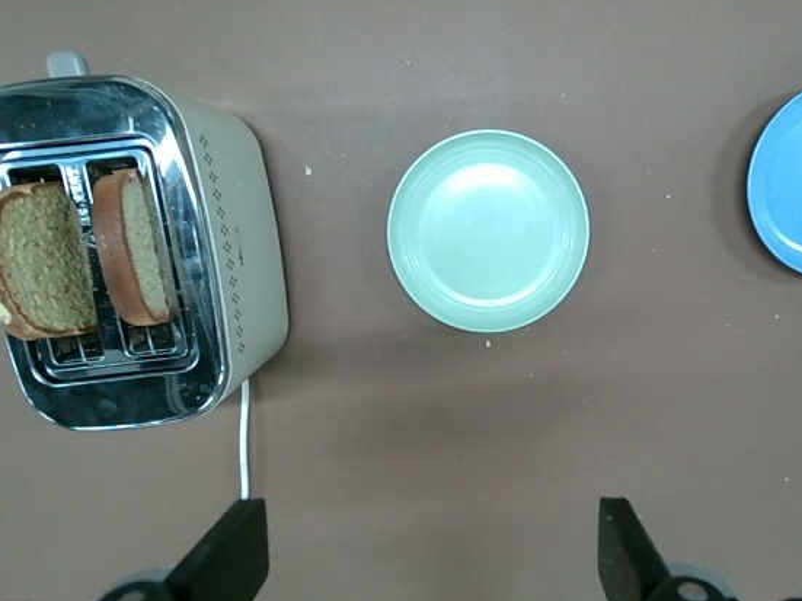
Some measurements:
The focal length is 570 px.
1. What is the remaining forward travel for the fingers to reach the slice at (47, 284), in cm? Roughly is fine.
22 centimeters.
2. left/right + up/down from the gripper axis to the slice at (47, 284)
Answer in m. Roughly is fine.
0.28 meters left, 0.05 meters up.
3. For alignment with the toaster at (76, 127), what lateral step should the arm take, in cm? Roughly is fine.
25 centimeters left.
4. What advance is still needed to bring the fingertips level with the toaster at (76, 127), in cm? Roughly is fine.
22 centimeters.
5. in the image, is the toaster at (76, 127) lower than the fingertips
No.
